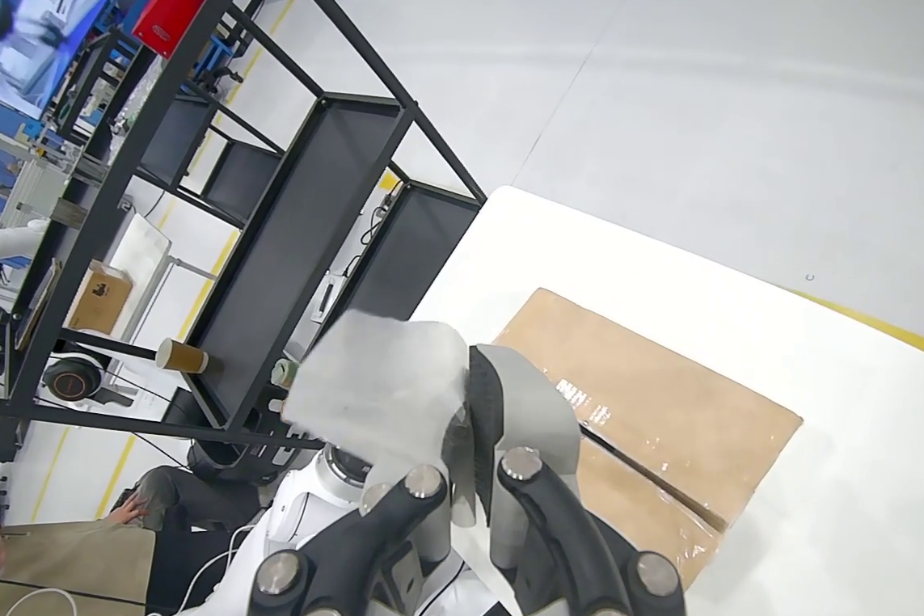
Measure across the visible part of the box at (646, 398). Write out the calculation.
True span: about 29.9 cm
Edge pixels: (518, 312), (763, 476)
Span in pixels = sqrt((763 - 518)^2 + (476 - 312)^2) = 295 px
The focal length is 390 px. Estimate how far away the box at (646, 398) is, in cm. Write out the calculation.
Distance from the camera = focal length * true span / span in pixels = 390 * 29.9 / 295 = 39.5 cm
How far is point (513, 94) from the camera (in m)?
1.729
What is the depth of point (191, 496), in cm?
140.6
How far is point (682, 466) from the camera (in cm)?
35.4
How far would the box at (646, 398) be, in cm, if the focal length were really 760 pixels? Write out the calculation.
Distance from the camera = focal length * true span / span in pixels = 760 * 29.9 / 295 = 77.0 cm
